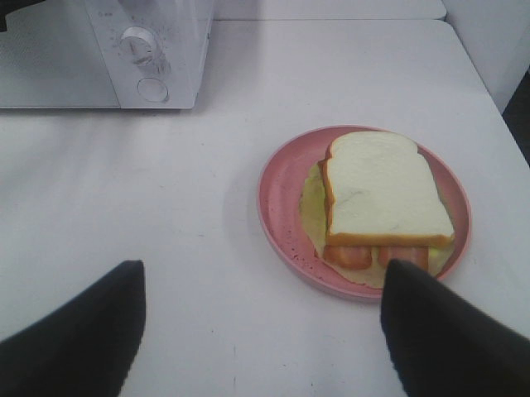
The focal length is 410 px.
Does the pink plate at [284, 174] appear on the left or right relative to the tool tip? Compared with the jaws, the pink plate at [284, 174] is off to the right.
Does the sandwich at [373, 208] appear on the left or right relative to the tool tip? Compared with the jaws, the sandwich at [373, 208] is off to the right.
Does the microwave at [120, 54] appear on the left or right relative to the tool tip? Compared with the jaws, the microwave at [120, 54] is off to the left.
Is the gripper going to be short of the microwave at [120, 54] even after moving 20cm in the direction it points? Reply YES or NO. YES
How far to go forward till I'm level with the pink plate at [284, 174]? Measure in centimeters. Along the gripper's pointing direction, the pink plate at [284, 174] lies ahead of the fingertips by 33.2cm.
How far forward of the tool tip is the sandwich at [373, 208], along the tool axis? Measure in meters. The forward offset of the sandwich at [373, 208] from the gripper's fingertips along the tool axis is 0.241m.
